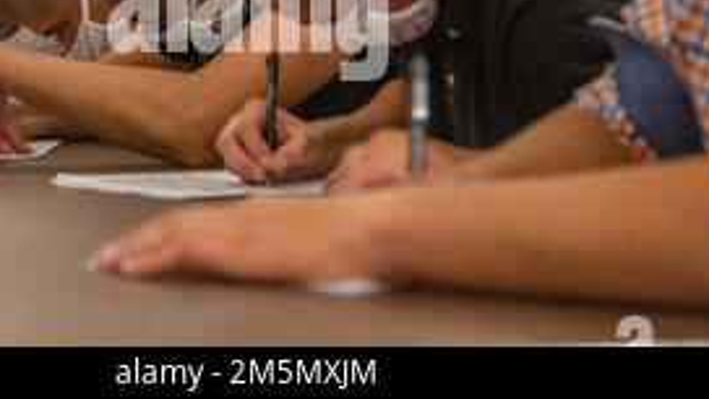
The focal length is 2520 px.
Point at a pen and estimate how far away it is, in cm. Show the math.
Position in the image: (272, 113)
Opposite edges: (269, 183), (272, 53)
Size in the image = sqrt((272 - 269)^2 + (183 - 53)^2) = 130 px
True size: about 11.0 cm
Depth = focal length * true size / size in the image = 2520 * 11.0 / 130 = 213.2 cm
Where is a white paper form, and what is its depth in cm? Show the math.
Position in the image: (181, 186)
Opposite edges: (53, 181), (324, 191)
Size in the image = sqrt((324 - 53)^2 + (191 - 181)^2) = 271 px
True size: about 22.5 cm
Depth = focal length * true size / size in the image = 2520 * 22.5 / 271 = 209.2 cm
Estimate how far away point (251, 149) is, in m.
2.13
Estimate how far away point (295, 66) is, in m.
2.34
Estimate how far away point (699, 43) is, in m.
1.66
